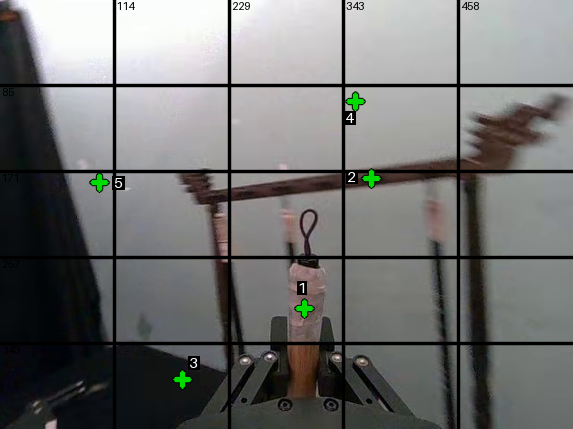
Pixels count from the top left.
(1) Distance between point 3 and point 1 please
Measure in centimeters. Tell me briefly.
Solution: About 62.8 cm, straight-line.
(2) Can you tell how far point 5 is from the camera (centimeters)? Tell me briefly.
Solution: About 82.4 cm.
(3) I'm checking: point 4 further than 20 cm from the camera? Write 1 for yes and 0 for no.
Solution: 1
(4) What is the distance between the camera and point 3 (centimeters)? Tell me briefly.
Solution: It's 65.5 cm away.
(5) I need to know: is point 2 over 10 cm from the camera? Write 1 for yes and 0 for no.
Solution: 1
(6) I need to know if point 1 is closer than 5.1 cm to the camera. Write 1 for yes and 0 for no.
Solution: 0
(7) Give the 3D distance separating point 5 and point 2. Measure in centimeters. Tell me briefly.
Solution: It comes to 75.7 cm.
